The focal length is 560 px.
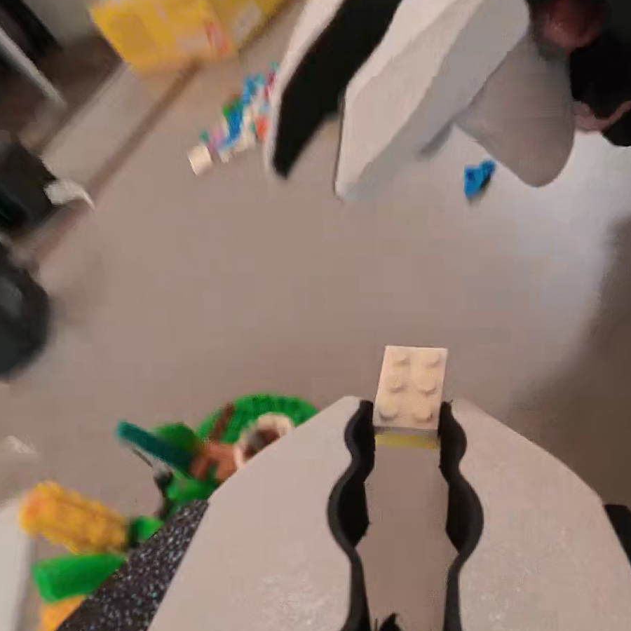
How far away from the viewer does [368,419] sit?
120mm

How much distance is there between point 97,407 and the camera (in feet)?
1.101

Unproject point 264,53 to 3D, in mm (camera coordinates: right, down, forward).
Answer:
(-35, -208, 562)

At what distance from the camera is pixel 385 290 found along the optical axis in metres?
0.275

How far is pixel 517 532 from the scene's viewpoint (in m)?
0.079

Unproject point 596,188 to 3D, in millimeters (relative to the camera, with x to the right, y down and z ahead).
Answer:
(122, -51, 247)

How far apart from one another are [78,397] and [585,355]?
11.18 inches

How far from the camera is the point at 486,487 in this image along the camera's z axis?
0.295 feet

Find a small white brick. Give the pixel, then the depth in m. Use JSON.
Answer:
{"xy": [411, 392], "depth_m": 0.134}

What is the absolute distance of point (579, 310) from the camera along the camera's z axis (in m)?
0.208

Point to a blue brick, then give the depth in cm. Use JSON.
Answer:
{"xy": [477, 177], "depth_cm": 28.7}

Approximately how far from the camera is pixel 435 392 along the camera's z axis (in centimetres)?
13.3

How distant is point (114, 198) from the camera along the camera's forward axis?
526 mm

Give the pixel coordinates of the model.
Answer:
(237, 432)
